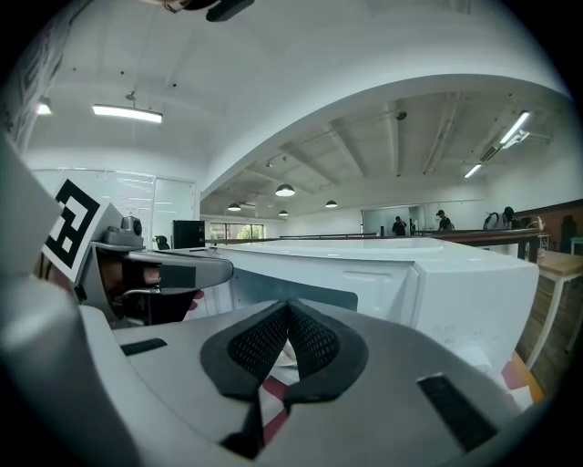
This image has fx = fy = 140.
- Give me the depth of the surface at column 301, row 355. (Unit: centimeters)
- 7.8 centimeters, roughly.
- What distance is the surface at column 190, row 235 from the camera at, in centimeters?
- It's about 137.8 centimeters away.
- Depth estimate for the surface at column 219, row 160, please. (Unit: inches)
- I'd estimate 91.5 inches.
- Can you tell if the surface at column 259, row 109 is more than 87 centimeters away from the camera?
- Yes
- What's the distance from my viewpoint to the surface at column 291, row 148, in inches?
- That's 132.2 inches.
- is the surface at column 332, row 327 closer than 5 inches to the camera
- Yes
